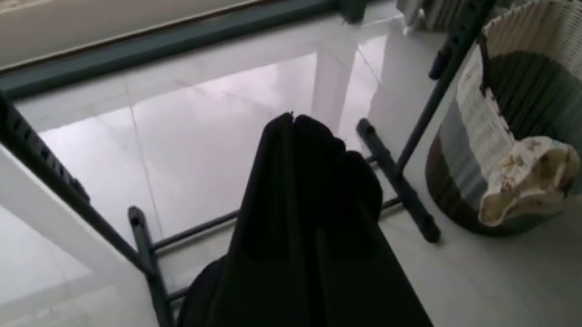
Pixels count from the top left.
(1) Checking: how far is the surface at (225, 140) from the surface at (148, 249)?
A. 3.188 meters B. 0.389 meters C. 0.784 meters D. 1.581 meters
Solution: B
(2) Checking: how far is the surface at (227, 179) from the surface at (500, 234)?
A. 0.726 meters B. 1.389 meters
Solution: A
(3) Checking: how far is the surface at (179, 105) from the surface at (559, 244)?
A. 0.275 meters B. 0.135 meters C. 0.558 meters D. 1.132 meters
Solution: D
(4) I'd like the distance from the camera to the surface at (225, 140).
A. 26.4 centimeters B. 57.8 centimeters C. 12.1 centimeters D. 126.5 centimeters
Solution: D
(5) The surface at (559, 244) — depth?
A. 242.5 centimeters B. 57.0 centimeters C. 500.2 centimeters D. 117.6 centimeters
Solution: D
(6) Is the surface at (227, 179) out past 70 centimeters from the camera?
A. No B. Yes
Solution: B
